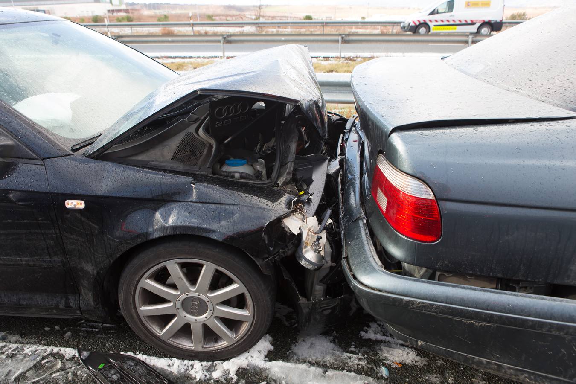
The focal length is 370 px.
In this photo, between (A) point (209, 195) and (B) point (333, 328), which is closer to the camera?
(A) point (209, 195)

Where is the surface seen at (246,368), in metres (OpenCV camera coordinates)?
(-0.21, 0.90, 1.89)

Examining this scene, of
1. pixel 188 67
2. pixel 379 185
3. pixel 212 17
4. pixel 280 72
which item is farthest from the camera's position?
pixel 212 17

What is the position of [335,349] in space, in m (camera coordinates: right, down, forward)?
(0.26, 0.85, 2.00)

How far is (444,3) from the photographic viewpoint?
55.0ft

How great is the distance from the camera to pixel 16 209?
170 centimetres

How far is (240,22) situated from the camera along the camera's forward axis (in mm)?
15242

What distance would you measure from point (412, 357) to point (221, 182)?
1.35 m

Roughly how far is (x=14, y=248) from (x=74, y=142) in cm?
59

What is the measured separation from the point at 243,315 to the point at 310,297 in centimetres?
36

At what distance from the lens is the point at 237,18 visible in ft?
131

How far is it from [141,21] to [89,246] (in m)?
32.7

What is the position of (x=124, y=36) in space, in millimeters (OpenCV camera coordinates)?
(-5481, -5195, 12391)

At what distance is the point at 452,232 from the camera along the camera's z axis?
53.7 inches

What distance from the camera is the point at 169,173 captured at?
175 centimetres

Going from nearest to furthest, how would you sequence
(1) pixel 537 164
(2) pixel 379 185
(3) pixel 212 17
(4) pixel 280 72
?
(1) pixel 537 164 < (2) pixel 379 185 < (4) pixel 280 72 < (3) pixel 212 17

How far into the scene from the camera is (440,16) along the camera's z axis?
667 inches

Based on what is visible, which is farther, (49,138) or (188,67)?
(188,67)

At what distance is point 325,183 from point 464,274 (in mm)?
1079

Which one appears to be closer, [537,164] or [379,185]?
[537,164]

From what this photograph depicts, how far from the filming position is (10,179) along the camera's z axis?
1.67 metres

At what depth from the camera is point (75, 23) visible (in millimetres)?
2750

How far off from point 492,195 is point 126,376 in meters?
1.84
